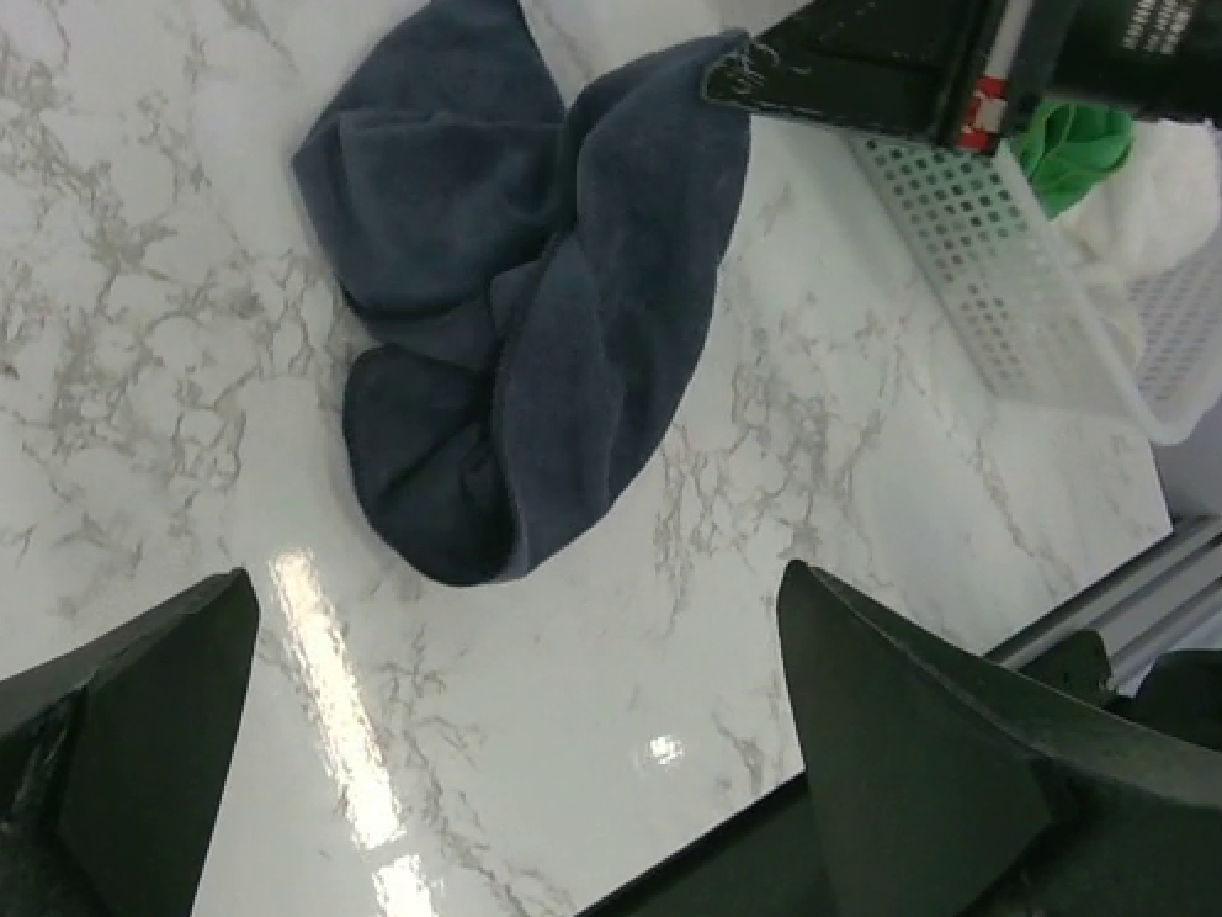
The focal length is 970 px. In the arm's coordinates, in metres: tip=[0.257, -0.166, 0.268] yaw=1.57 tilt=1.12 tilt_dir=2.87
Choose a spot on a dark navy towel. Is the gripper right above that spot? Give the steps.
Dark navy towel: at (526, 247)
Spot straight below the gripper: (199, 619)
Error right in the image ≈ 0.121 m
Error up in the image ≈ 0.159 m
Image right, in the arm's axes = (cos(yaw), sin(yaw)) = (cos(1.57), sin(1.57)) = (0.001, 1.000)
Image up, in the arm's axes = (-sin(yaw), cos(yaw)) = (-1.000, 0.001)
Move = error right × image right + error up × image up = 0.121 × (0.001, 1.000) + 0.159 × (-1.000, 0.001) = (-0.159, 0.121) m
Target = tip + move = (0.257, -0.166) + (-0.159, 0.121) = (0.098, -0.045) m
Distance to move = √((-0.159)² + 0.121²) = 0.200 m
Lined up (within 0.02 m)? 0.200 ≥ 0.02, so no
